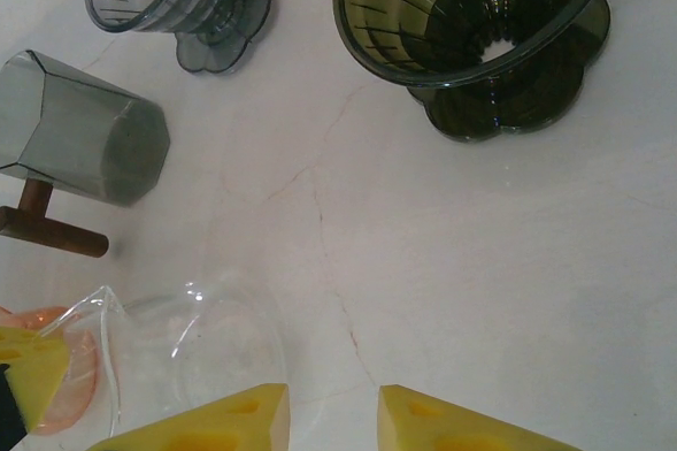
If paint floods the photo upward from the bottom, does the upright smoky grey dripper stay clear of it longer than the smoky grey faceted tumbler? Yes
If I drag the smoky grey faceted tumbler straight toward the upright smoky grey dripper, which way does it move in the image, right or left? Right
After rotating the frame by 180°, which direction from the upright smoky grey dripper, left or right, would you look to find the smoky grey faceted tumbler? Right
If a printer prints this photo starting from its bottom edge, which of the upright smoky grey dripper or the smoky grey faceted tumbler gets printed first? The smoky grey faceted tumbler
